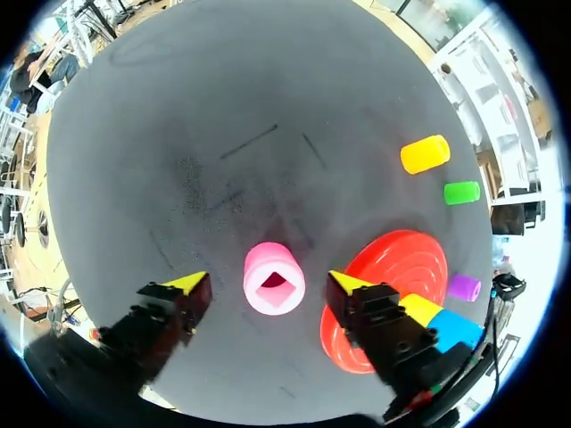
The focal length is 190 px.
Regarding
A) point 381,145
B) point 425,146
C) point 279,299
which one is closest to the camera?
point 279,299

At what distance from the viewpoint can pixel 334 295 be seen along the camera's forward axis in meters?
0.090

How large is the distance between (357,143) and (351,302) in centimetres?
13.9

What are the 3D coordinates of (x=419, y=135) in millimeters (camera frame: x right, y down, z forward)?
(172, -88, 164)

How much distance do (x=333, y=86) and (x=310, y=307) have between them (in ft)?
0.700

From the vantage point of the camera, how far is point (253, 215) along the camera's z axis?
146 millimetres

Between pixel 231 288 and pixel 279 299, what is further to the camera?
pixel 231 288

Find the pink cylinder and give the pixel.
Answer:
(274, 279)

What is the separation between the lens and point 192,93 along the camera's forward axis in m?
0.144

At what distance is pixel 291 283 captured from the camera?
0.324 feet

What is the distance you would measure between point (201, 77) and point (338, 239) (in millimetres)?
204

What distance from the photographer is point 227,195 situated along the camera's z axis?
14.5 cm

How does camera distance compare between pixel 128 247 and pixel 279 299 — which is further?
pixel 128 247

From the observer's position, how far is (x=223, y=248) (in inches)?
5.65

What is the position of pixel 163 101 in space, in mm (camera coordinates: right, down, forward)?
(-111, -107, 142)

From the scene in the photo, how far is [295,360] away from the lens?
146 mm

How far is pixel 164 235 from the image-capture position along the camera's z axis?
0.140 meters

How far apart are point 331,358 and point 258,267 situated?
0.157m
